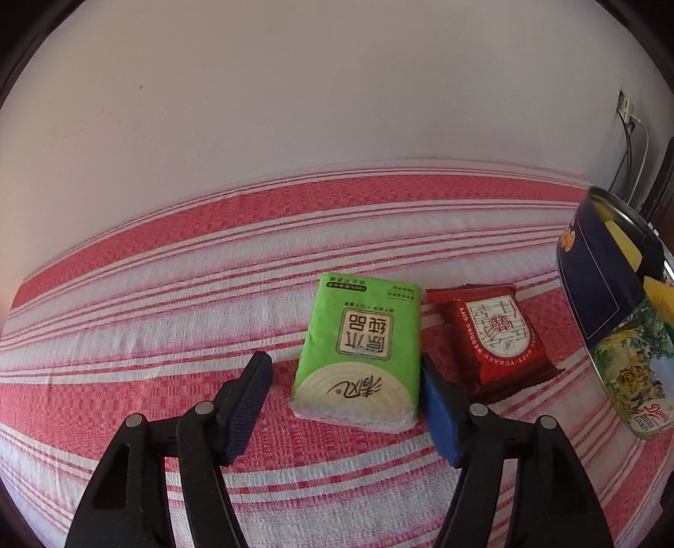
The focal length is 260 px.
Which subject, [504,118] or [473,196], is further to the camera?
[504,118]

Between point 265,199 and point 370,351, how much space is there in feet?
0.53

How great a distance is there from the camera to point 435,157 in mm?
279

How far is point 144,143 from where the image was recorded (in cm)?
16.2

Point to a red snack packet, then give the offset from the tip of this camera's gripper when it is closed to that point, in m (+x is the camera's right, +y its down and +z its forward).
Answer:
(493, 333), offset (0.070, -0.014, -0.029)

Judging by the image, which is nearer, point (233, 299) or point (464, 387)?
point (464, 387)

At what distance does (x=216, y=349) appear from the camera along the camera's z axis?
0.392ft

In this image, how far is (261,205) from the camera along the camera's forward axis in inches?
7.70

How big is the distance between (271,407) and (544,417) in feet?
0.36

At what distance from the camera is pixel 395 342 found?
0.10 m

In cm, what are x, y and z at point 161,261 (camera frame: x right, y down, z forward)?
(-13.3, -2.0, 16.0)

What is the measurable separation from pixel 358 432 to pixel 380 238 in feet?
0.39

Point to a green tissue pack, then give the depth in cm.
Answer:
(358, 346), 9.8 cm

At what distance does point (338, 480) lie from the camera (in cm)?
8.2

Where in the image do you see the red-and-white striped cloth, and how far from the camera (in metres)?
(169, 295), 0.140 metres

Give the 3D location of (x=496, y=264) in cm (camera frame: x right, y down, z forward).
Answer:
(10.6, -1.6, 15.4)

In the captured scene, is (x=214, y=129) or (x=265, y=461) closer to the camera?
(x=265, y=461)

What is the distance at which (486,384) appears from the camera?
92 mm

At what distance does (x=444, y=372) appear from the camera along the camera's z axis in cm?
11.3

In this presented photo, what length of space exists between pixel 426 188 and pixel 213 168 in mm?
202
